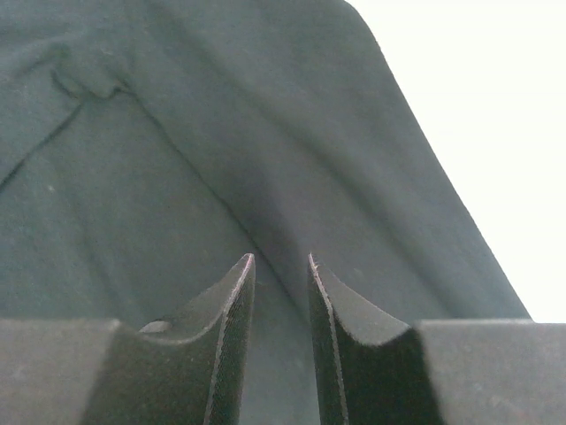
From the look of it, pixel (193,105) is 18 cm from the camera.
Pixel (263,85) sits 18 cm from the camera.
Pixel (103,166) lies at a distance from pixel (263,85) of about 9 cm.
The straight-line distance between pixel (64,296) and pixel (275,139) is 14 cm.
The distance from pixel (193,105) to pixel (438,112) is 14 cm.
The photo places pixel (438,112) at a depth of 20 cm.
Relative to the camera, pixel (49,229) sits at a depth of 17 cm.
